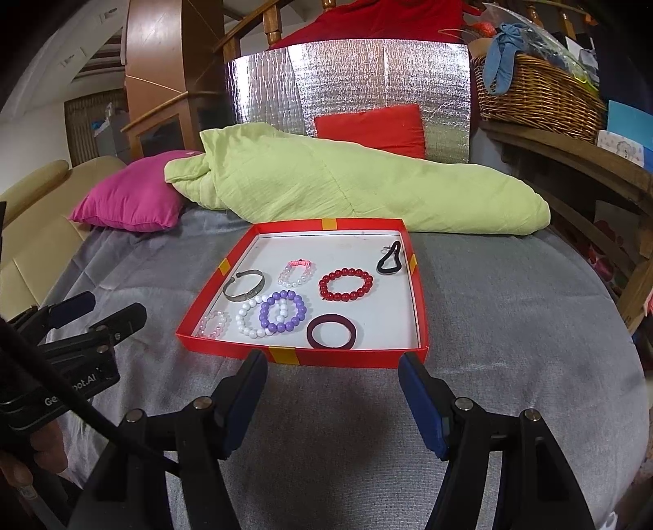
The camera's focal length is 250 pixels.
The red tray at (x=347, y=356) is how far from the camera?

214 mm from the camera.

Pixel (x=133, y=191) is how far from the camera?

483 mm from the camera.

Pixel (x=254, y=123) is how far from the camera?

547 mm from the camera.

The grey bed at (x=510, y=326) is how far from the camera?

242 mm from the camera.

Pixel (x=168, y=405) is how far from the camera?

200 mm from the camera.

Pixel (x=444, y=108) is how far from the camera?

715 mm from the camera.

